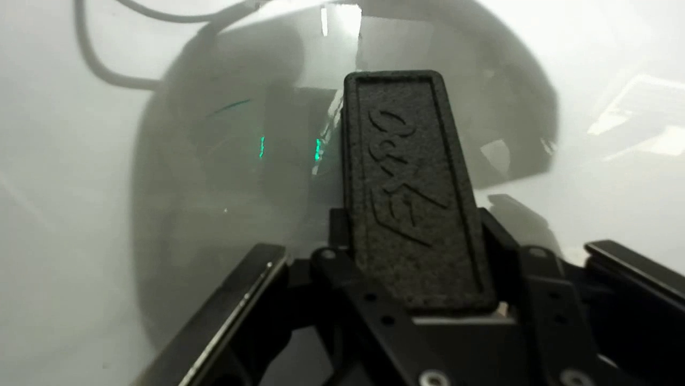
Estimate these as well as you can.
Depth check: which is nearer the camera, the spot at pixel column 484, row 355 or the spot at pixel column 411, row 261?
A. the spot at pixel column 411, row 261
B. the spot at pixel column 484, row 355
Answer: B
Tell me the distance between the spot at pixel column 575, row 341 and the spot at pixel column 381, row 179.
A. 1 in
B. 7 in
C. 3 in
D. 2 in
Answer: C
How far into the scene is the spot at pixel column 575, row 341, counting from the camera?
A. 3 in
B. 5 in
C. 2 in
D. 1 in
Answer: A
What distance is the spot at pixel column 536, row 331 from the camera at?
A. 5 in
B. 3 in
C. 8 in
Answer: B
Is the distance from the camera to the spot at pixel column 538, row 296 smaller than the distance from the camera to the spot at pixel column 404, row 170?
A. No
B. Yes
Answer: B
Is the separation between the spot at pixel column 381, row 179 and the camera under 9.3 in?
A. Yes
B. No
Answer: A
